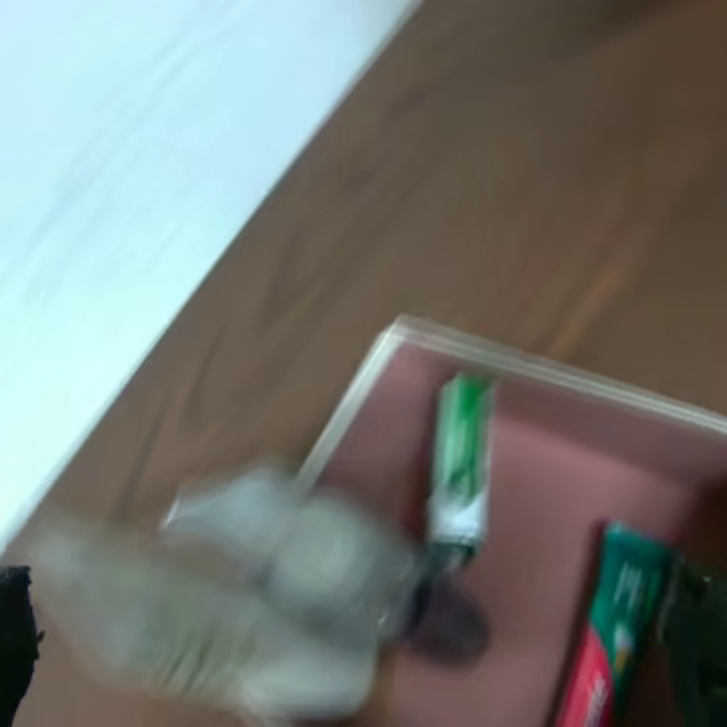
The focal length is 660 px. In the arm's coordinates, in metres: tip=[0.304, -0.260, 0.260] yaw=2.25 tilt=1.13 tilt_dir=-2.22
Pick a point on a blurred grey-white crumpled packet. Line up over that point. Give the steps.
Blurred grey-white crumpled packet: at (271, 592)
Going straight down, the gripper lands: below the image
Error right in the image ≈ -0.098 m
Error up in the image ≈ 0.050 m
Image right, in the arm's axes = (cos(yaw), sin(yaw)) = (cos(2.25), sin(2.25)) = (-0.628, 0.778)
Image up, in the arm's axes = (-sin(yaw), cos(yaw)) = (-0.778, -0.628)
Move = error right * image right + error up * image up = -0.098 * (-0.628, 0.778) + 0.050 * (-0.778, -0.628) = (0.023, -0.108) m
Goal = tip + move = (0.304, -0.260) + (0.023, -0.108) = (0.327, -0.368) m
Length of the move = sqrt(0.023^2 + (-0.108)^2) = 0.110 m
Already lined up (within 0.02 m)? 0.110 >= 0.02, so no
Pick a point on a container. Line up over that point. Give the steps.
Container: at (582, 384)
Going straight down, the gripper lands: below the image
Error right in the image ≈ 0.034 m
Error up in the image ≈ 0.130 m
Image right, in the arm's axes = (cos(yaw), sin(yaw)) = (cos(2.25), sin(2.25)) = (-0.628, 0.778)
Image up, in the arm's axes = (-sin(yaw), cos(yaw)) = (-0.778, -0.628)
Move = error right * image right + error up * image up = 0.034 * (-0.628, 0.778) + 0.130 * (-0.778, -0.628) = (-0.122, -0.055) m
Goal = tip + move = (0.304, -0.260) + (-0.122, -0.055) = (0.182, -0.315) m
Length of the move = sqrt((-0.122)^2 + (-0.055)^2) = 0.134 m
Already lined up (within 0.02 m)? 0.134 >= 0.02, so no
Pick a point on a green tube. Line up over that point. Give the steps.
Green tube: at (461, 463)
Going straight down, the gripper lands: below the image
Error right in the image ≈ -0.031 m
Error up in the image ≈ 0.121 m
Image right, in the arm's axes = (cos(yaw), sin(yaw)) = (cos(2.25), sin(2.25)) = (-0.628, 0.778)
Image up, in the arm's axes = (-sin(yaw), cos(yaw)) = (-0.778, -0.628)
Move = error right * image right + error up * image up = -0.031 * (-0.628, 0.778) + 0.121 * (-0.778, -0.628) = (-0.075, -0.100) m
Goal = tip + move = (0.304, -0.260) + (-0.075, -0.100) = (0.229, -0.360) m
Length of the move = sqrt((-0.075)^2 + (-0.100)^2) = 0.125 m
Already lined up (within 0.02 m)? 0.125 >= 0.02, so no
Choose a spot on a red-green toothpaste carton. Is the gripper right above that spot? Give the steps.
Red-green toothpaste carton: at (610, 631)
Going straight down, the gripper lands: below the image
Error right in the image ≈ 0.017 m
Error up in the image ≈ 0.048 m
Image right, in the arm's axes = (cos(yaw), sin(yaw)) = (cos(2.25), sin(2.25)) = (-0.628, 0.778)
Image up, in the arm's axes = (-sin(yaw), cos(yaw)) = (-0.778, -0.628)
Move = error right * image right + error up * image up = 0.017 * (-0.628, 0.778) + 0.048 * (-0.778, -0.628) = (-0.048, -0.017) m
Goal = tip + move = (0.304, -0.260) + (-0.048, -0.017) = (0.256, -0.277) m
Length of the move = sqrt((-0.048)^2 + (-0.017)^2) = 0.051 m
Lined up (within 0.02 m)? 0.051 >= 0.02, so no
